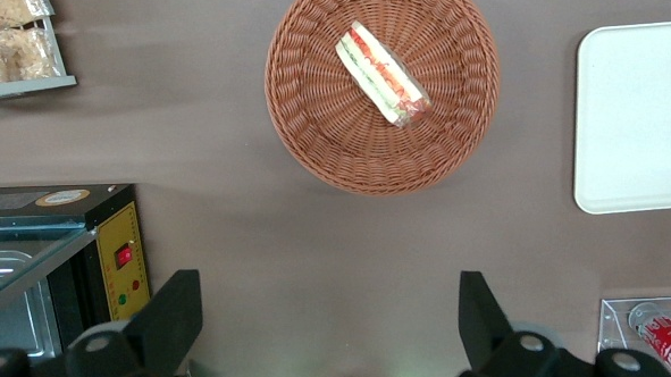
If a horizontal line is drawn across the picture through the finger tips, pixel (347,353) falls below it.
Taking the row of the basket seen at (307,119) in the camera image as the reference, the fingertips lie below it.
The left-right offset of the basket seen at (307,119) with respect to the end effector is 66 millimeters left.
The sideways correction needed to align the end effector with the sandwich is 33 millimeters right.
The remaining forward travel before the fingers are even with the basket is 444 millimeters.
